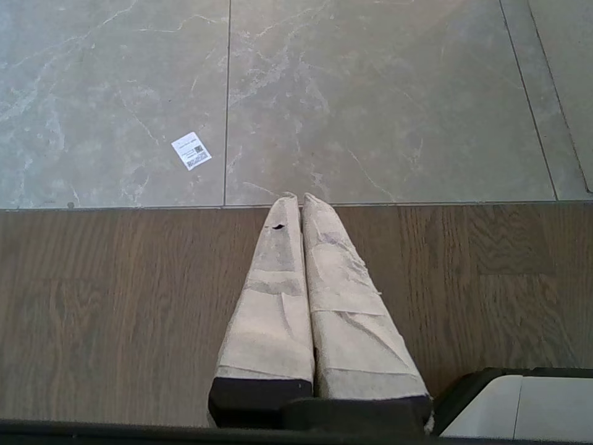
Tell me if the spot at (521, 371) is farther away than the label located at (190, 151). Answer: no
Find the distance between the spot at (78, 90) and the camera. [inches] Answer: 31.7 in, roughly.
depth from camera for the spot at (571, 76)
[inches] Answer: It's 33.1 in away.
